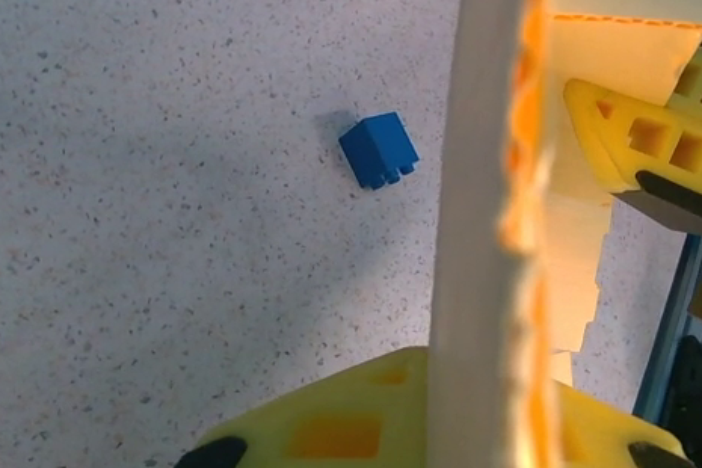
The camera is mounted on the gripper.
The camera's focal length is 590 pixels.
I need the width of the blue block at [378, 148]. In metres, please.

0.044

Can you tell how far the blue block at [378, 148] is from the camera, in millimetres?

385

